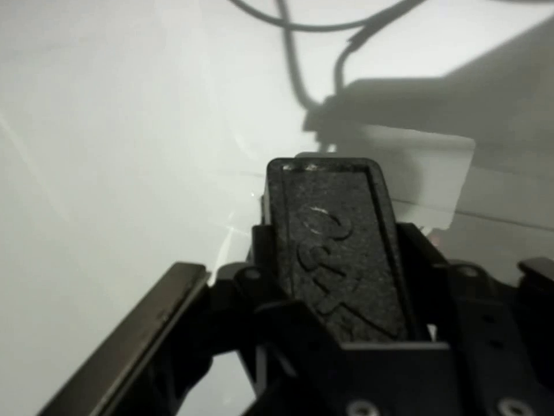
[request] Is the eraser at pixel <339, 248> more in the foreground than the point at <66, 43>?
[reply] Yes.
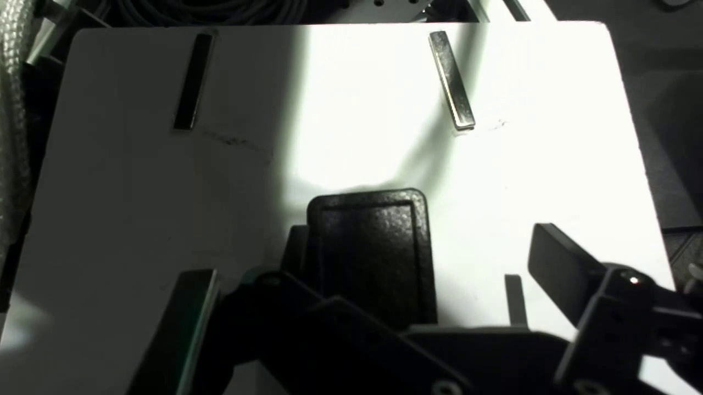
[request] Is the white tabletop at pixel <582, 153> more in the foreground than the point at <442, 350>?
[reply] No.
